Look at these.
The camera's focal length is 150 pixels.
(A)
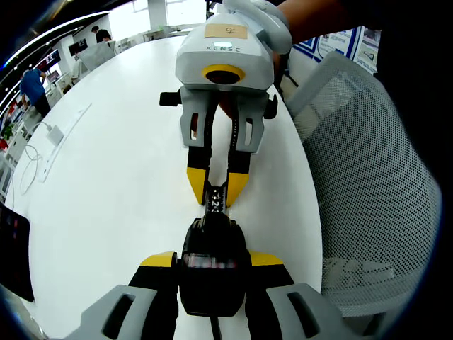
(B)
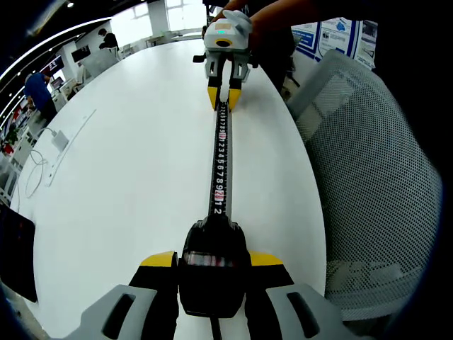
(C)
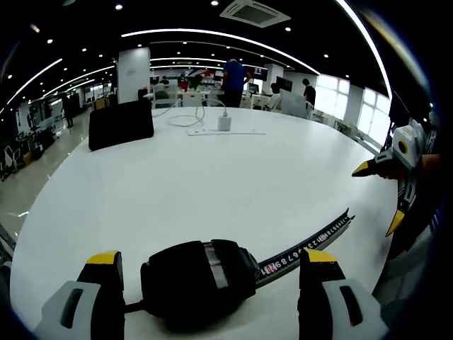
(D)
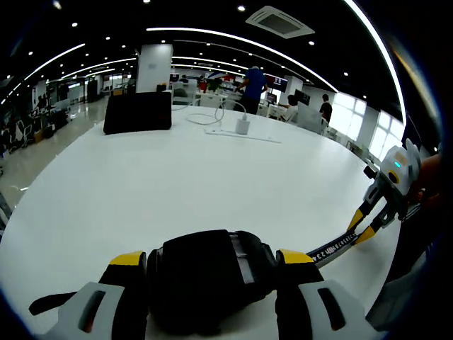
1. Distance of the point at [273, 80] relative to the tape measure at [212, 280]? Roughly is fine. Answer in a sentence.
That's roughly 489 centimetres.
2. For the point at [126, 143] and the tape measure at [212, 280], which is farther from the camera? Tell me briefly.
The point at [126, 143].
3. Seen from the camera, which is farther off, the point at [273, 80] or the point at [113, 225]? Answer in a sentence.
I'd go with the point at [273, 80].
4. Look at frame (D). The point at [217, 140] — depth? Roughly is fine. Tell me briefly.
Around 43 centimetres.
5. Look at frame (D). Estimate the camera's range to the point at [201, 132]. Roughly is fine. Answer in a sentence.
The depth is 46 centimetres.
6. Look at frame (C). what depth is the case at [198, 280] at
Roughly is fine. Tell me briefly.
Roughly 7 centimetres.
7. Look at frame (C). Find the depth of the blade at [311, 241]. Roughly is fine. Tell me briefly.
16 centimetres, roughly.
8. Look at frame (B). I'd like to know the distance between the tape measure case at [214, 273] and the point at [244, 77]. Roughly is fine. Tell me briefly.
About 29 centimetres.
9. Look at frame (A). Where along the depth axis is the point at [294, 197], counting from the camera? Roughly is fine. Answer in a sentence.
It's 19 centimetres away.
